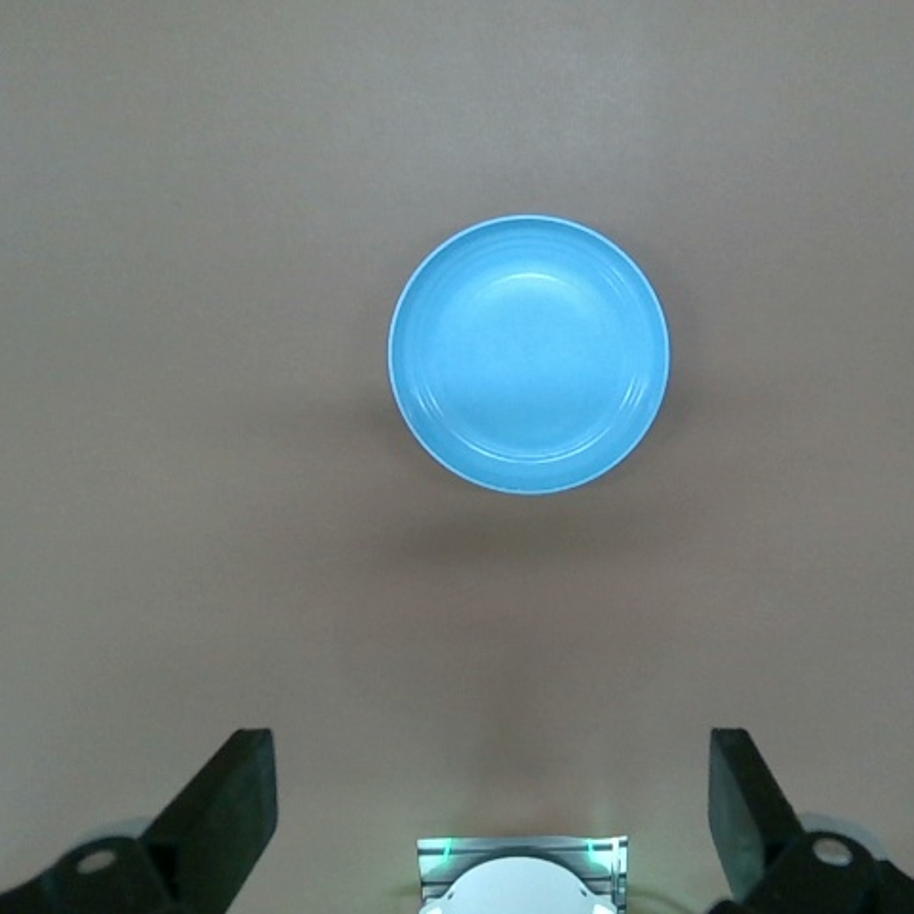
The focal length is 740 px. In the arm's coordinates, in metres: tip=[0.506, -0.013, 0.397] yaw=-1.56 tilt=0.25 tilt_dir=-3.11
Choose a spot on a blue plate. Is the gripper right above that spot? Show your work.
Blue plate: at (530, 355)
Where the gripper would land: (522, 371)
Gap right in the picture ≈ 0.006 m
Gap up in the picture ≈ 0.011 m
Picture right, in the arm's axes = (cos(yaw), sin(yaw)) = (cos(-1.56), sin(-1.56)) = (0.011, -1.000)
Picture up, in the arm's axes = (-sin(yaw), cos(yaw)) = (1.000, 0.011)
Move = gap right · picture right + gap up · picture up = 0.006 · (0.011, -1.000) + 0.011 · (1.000, 0.011) = (0.011, -0.006) m
Goal = tip + move = (0.506, -0.013) + (0.011, -0.006) = (0.517, -0.019) m
Distance to move = √(0.011² + (-0.006)²) = 0.013 m
Lined up (within 0.02 m)? 0.013 < 0.02, so yes
